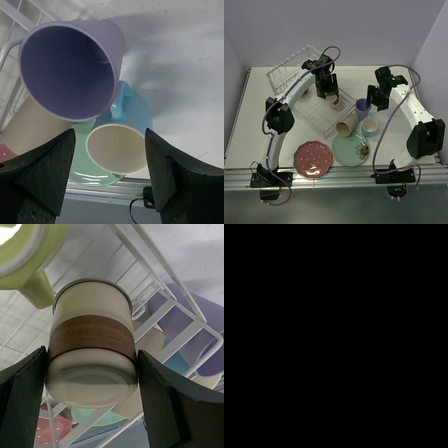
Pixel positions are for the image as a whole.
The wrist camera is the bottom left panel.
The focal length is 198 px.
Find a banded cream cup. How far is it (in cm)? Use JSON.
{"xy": [92, 332], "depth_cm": 12.1}
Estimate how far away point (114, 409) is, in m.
0.254
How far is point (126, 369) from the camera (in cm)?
11.7
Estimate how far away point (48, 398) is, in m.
0.353
